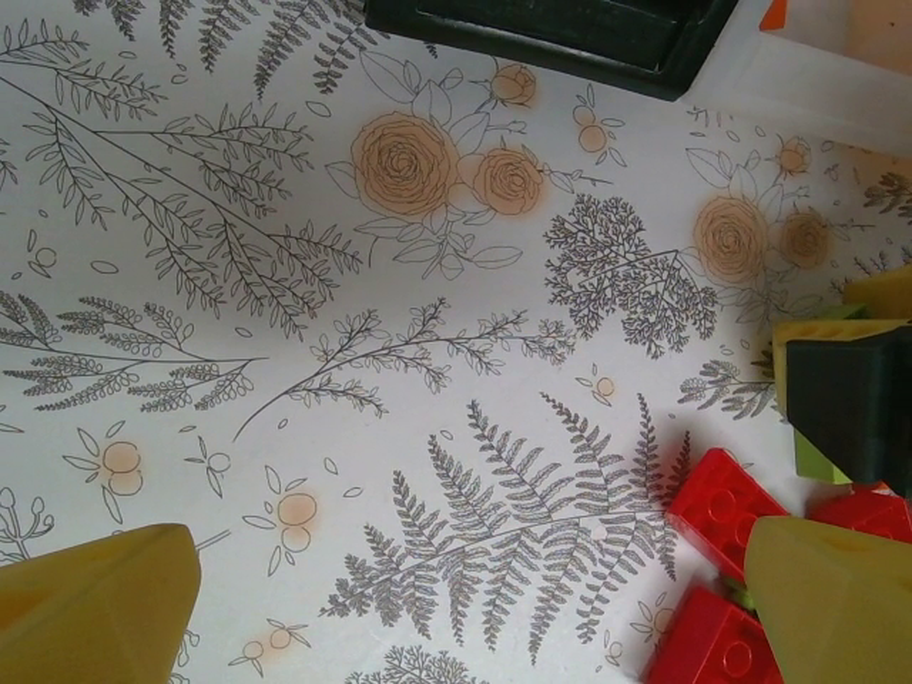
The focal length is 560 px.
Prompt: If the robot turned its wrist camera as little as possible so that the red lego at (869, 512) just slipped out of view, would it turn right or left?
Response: left

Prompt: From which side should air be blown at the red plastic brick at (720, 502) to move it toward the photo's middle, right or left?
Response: right

